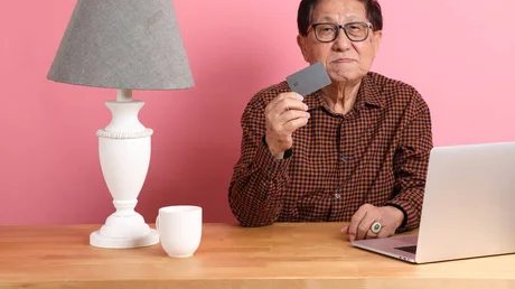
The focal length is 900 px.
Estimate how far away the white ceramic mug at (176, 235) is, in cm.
181.0
